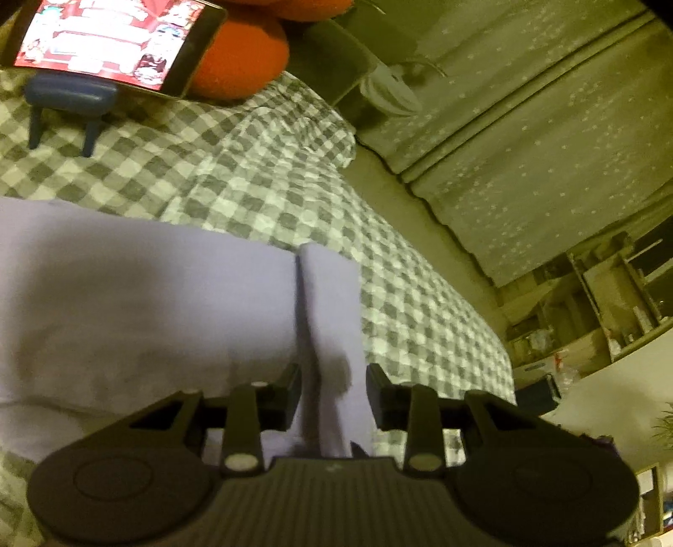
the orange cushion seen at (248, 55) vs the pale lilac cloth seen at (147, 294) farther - The orange cushion.
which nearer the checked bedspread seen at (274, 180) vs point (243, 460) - Point (243, 460).
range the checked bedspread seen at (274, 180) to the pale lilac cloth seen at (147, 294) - 16.8 cm.
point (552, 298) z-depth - 199.3 cm.
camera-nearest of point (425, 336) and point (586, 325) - Point (425, 336).
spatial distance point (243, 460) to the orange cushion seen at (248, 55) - 35.7 cm.
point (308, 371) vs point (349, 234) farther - Point (349, 234).
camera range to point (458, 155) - 160.2 cm.
